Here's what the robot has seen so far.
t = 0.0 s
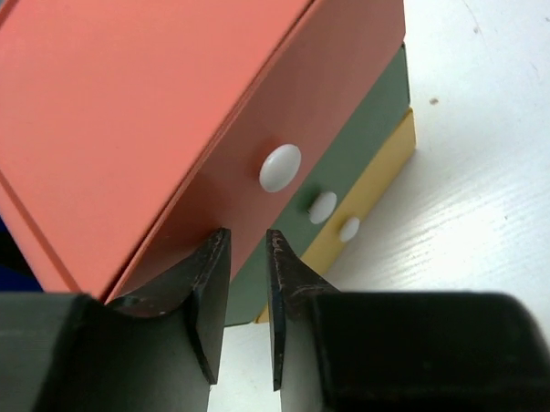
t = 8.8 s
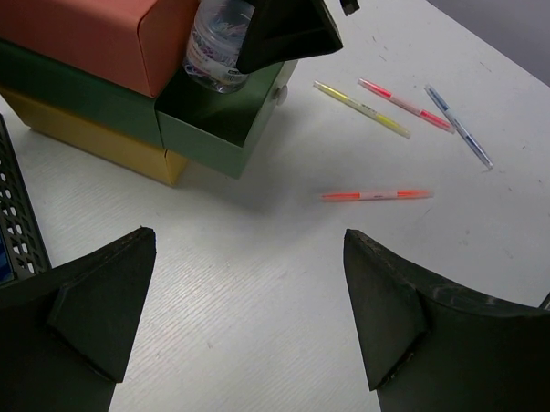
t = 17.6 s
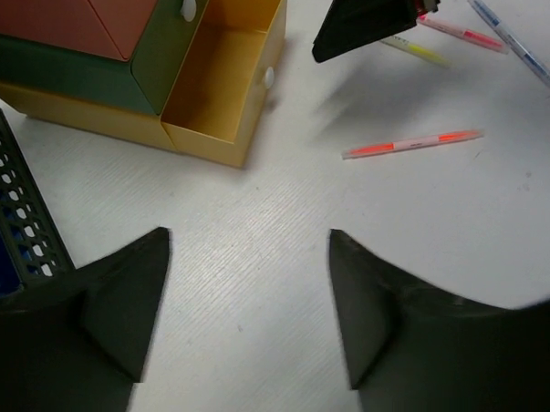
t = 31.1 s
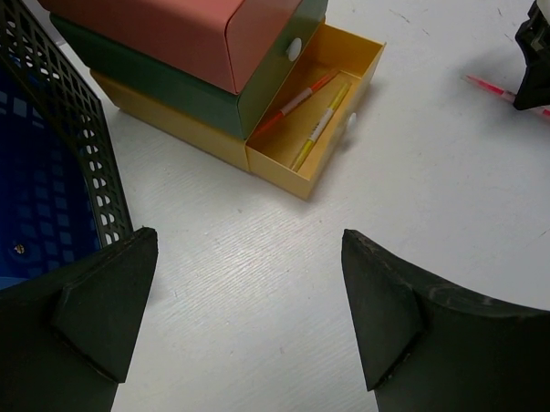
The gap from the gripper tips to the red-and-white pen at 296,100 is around 0.323 m.
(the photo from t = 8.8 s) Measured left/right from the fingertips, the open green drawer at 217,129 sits 0.031 m to the left.
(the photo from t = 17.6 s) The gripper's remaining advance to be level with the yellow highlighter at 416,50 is 0.314 m.
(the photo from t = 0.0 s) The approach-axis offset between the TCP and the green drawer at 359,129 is 0.077 m.
